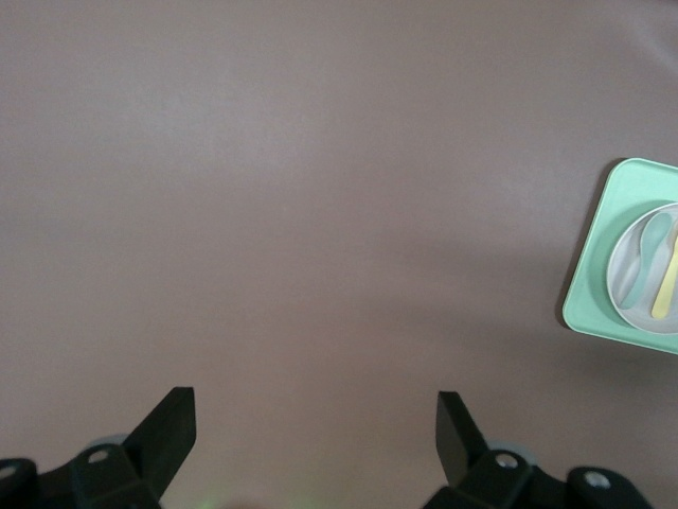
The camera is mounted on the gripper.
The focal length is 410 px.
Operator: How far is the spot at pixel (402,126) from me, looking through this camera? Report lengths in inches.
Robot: ~22.8 in
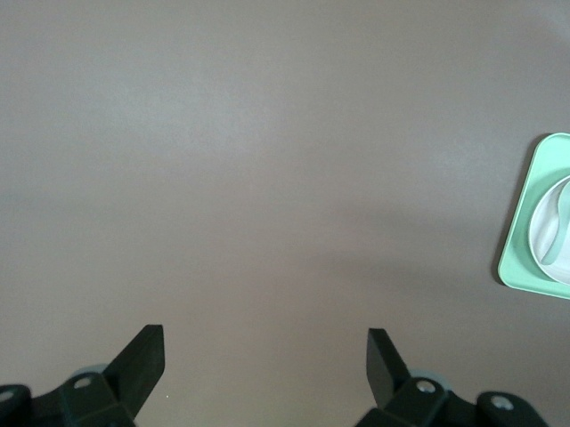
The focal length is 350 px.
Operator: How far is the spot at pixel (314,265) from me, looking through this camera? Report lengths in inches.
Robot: ~23.8 in
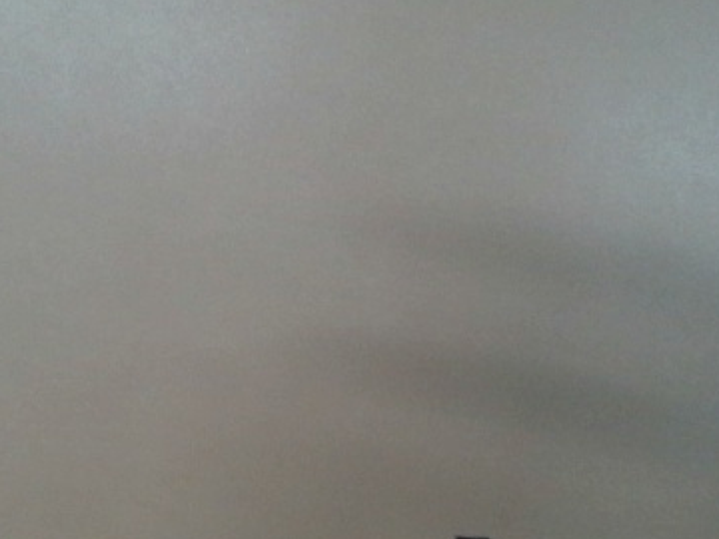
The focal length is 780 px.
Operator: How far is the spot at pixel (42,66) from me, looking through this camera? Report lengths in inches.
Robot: ~20.3 in
